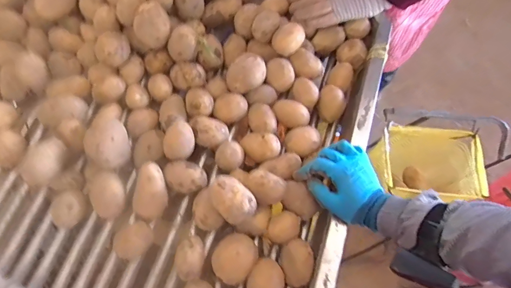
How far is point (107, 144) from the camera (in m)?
0.55
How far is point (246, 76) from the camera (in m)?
0.60
